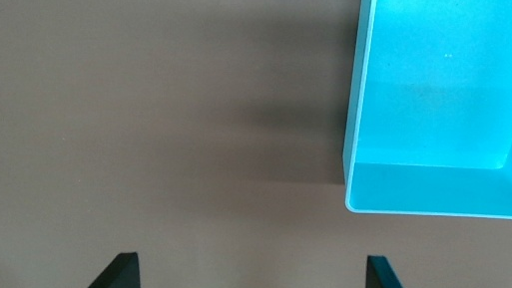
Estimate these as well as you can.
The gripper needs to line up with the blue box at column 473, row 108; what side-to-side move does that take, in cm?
Compared with the fingertips, the blue box at column 473, row 108 sits off to the side by 25.8 centimetres to the right.
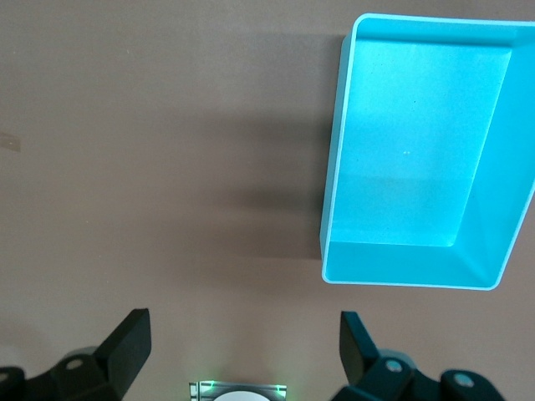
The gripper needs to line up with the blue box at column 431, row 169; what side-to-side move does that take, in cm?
Compared with the fingertips, the blue box at column 431, row 169 sits off to the side by 25.5 centimetres to the right.
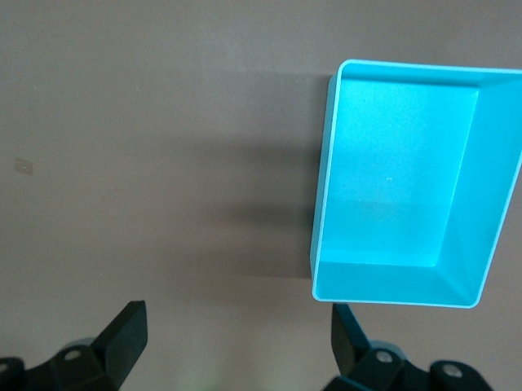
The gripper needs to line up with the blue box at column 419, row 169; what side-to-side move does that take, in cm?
Compared with the fingertips, the blue box at column 419, row 169 sits off to the side by 26.1 centimetres to the right.
